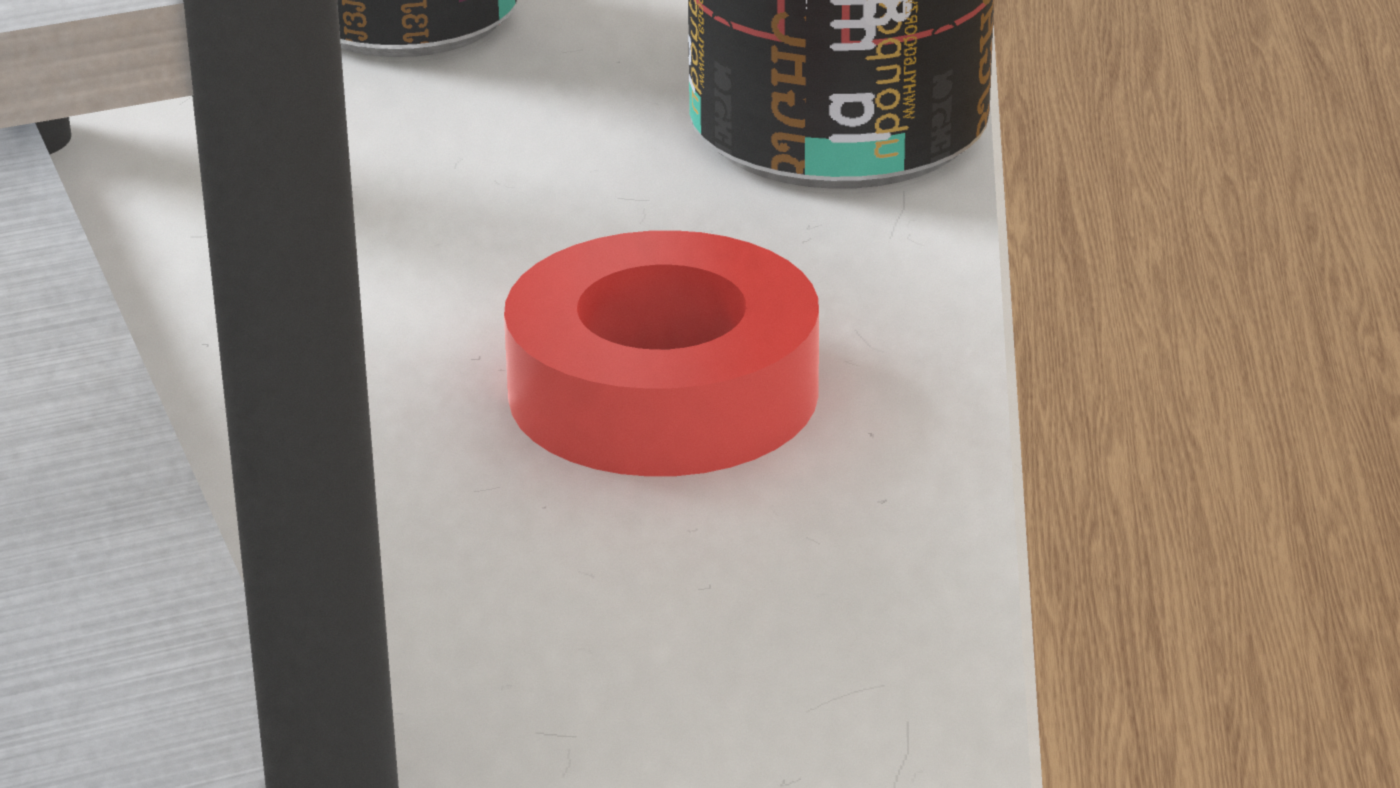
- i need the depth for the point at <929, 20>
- About 66.1 centimeters
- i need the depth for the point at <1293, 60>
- About 245.1 centimeters
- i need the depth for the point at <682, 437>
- About 58.1 centimeters
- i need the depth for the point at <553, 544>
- About 56.7 centimeters
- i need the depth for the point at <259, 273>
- About 43.2 centimeters
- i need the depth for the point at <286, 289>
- About 43.3 centimeters
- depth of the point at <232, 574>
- About 53.7 centimeters
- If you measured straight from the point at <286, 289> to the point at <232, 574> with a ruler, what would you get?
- About 11.5 centimeters
